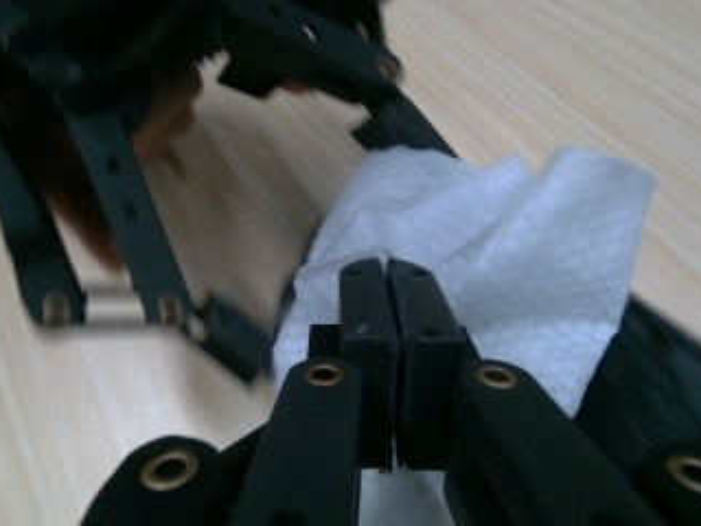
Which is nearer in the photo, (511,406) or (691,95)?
(511,406)

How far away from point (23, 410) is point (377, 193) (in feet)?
0.408

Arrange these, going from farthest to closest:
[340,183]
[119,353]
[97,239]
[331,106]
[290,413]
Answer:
[331,106], [340,183], [119,353], [97,239], [290,413]

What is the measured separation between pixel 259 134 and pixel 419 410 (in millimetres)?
156

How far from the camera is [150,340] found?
151 millimetres

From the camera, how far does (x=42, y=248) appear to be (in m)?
0.095

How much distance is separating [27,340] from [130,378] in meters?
0.040

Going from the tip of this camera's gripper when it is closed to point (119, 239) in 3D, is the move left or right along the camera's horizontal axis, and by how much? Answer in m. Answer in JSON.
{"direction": "left", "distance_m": 0.055}

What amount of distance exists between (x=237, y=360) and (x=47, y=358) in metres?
0.079

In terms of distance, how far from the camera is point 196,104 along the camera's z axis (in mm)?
212

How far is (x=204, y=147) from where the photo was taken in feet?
0.645

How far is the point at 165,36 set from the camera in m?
0.108

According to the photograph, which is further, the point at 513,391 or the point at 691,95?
the point at 691,95

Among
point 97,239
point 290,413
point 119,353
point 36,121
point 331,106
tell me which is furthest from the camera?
point 331,106

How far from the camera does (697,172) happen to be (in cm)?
18.2

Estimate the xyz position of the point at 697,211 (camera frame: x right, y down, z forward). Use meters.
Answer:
(0.123, -0.018, 0.172)

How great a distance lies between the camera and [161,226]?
0.105m

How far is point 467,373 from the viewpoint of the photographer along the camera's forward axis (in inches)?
2.68

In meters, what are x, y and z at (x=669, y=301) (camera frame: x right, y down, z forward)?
(0.101, 0.012, 0.154)

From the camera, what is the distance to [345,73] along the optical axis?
0.410 feet

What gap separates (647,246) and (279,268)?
0.126 metres

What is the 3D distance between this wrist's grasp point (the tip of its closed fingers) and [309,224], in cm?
6.8

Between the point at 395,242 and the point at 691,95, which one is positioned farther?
the point at 691,95

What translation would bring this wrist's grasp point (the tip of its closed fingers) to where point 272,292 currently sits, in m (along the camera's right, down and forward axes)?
(-0.031, 0.003, 0.047)

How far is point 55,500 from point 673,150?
9.49 inches

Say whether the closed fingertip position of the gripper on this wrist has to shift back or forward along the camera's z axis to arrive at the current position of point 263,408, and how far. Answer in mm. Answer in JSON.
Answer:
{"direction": "forward", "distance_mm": 27}

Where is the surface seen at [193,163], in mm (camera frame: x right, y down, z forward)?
(-64, -41, 192)
